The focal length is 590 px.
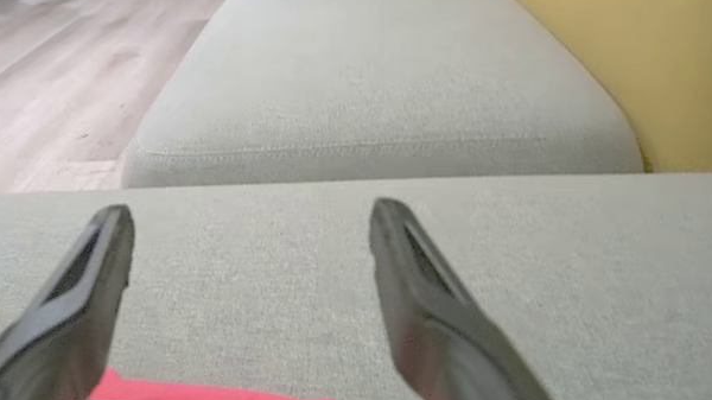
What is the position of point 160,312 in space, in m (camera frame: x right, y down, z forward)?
(-0.112, 0.066, 0.326)

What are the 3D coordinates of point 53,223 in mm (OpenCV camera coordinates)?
(-234, 20, 424)

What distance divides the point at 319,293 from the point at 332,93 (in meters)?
0.368

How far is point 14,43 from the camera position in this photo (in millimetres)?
2245

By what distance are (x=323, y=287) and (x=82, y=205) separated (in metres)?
0.243

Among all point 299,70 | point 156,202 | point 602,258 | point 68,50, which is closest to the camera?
point 602,258

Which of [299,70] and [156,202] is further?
[299,70]

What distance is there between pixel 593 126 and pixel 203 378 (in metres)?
0.491

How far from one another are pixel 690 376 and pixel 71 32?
2555mm

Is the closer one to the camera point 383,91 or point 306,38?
point 383,91

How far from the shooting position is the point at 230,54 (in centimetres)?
79.7

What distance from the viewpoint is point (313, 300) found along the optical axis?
0.333m

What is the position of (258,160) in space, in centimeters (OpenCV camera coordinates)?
(-10.2, -4.1, 60.6)

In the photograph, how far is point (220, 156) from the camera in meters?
0.609

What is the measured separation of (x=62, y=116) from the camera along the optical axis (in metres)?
1.541

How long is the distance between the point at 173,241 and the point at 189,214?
4.2cm

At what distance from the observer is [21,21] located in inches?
101.33

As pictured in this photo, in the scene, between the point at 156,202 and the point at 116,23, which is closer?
the point at 156,202

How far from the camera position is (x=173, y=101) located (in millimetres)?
694

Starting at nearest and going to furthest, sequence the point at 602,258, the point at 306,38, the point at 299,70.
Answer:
the point at 602,258, the point at 299,70, the point at 306,38

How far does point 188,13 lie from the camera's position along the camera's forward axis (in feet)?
8.002

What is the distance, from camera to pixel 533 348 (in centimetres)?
30.7

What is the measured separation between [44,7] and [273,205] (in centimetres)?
296.5
